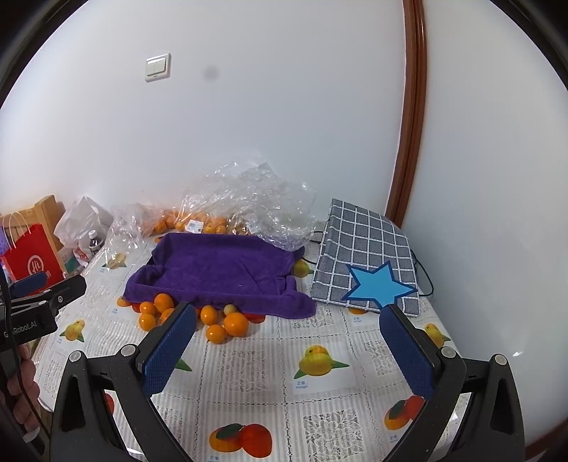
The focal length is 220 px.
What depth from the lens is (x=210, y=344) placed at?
0.32 meters

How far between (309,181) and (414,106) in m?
0.44

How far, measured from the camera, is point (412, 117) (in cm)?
53.2

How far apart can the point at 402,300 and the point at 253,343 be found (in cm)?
30.4

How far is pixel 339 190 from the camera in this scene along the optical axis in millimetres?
699

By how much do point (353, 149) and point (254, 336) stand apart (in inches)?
23.46

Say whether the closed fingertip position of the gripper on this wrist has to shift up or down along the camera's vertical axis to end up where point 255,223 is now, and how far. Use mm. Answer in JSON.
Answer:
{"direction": "up", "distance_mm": 86}

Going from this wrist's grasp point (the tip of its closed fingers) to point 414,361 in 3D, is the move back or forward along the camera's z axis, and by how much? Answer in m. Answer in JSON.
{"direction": "back", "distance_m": 0.061}

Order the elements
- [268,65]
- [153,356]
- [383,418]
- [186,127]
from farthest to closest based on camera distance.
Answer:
[186,127]
[268,65]
[383,418]
[153,356]

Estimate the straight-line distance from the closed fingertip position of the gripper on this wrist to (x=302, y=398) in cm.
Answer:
22.6

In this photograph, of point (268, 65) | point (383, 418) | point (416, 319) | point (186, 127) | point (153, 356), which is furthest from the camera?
point (186, 127)

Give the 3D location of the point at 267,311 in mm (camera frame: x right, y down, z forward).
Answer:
(-39, 127, 387)

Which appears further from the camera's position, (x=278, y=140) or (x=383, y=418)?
(x=278, y=140)

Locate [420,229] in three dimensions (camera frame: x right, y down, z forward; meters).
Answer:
(0.417, -0.041, 0.601)

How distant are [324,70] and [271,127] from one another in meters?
0.24

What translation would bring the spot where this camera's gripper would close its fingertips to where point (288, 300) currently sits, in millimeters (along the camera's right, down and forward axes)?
(-1, 68, 251)

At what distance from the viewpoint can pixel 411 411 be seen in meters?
0.20

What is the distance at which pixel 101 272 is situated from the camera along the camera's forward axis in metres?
0.41

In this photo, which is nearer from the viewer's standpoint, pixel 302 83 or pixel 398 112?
pixel 302 83

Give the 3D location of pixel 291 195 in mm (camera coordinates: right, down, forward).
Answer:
(7, -111, 515)

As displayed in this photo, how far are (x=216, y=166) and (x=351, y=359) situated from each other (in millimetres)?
624

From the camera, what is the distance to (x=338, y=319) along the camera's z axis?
384mm

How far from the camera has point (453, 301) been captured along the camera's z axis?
0.43 meters

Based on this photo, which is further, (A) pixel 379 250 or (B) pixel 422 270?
(B) pixel 422 270

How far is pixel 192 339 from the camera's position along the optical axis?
12.79 inches

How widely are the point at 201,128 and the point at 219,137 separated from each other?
65 mm

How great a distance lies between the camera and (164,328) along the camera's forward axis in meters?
0.08
